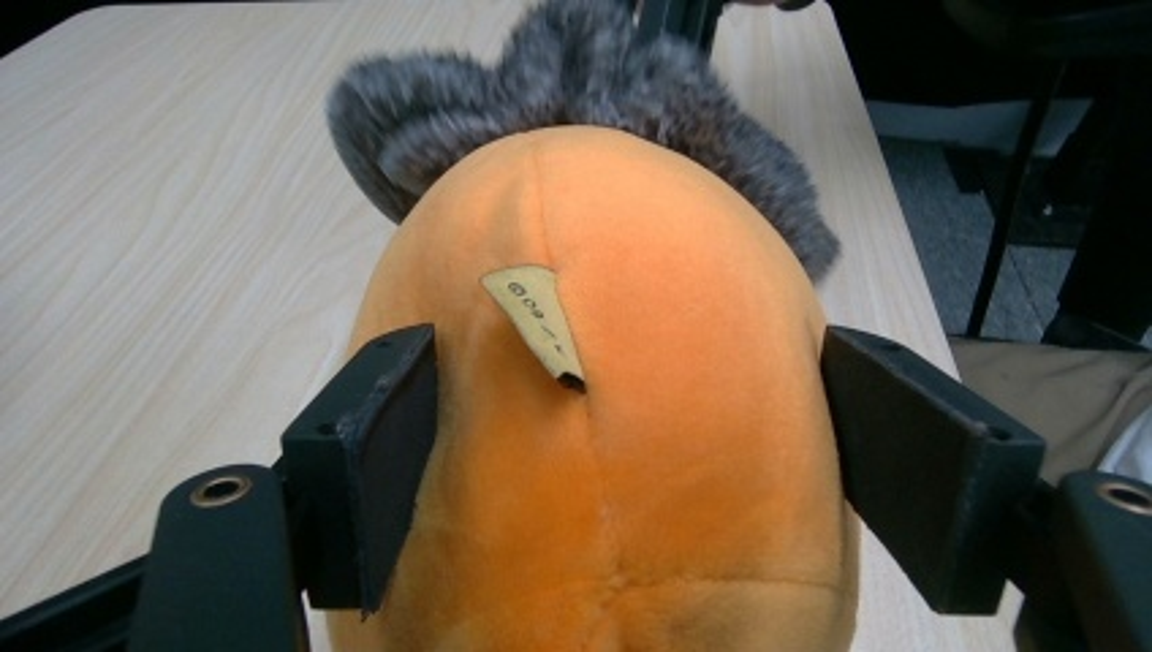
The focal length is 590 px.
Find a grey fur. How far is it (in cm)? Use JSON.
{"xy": [422, 107], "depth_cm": 13.4}
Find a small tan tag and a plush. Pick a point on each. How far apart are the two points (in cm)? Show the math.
Small tan tag: pixel (523, 286), depth: about 8.2 cm
Plush: pixel (634, 522), depth: about 7.6 cm
Difference in the image plane: about 3.4 cm
Depth difference = 8.2 - 7.6 = 0.6 cm
Straight-line distance = sqrt(difference in the image plane^2 + depth difference^2) = sqrt(3.4^2 + 0.6^2) = 3.5 cm
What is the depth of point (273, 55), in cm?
40.6
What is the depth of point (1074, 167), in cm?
113.1
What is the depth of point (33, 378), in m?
0.227
